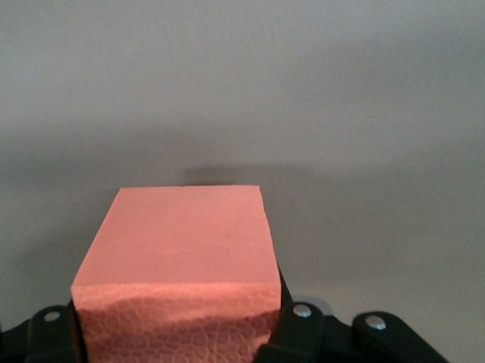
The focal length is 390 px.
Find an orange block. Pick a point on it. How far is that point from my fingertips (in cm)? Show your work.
Where the fingertips would meet: pixel (188, 271), depth ~ 16.4 cm
Orange block: pixel (177, 288), depth ~ 10.6 cm
Forward = object depth - fingertip depth = 10.6 - 16.4 = -5.8 cm
Right of the fingertips ~ 0.1 cm
Down from the fingertips ~ -1.6 cm
Distance = sqrt(forward**2 + right**2 + down**2) = sqrt((-5.8)**2 + 0.1**2 + (-1.6)**2) = 6.0 cm
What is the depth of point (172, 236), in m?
0.128
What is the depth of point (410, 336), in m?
0.100
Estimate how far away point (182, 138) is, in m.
0.197
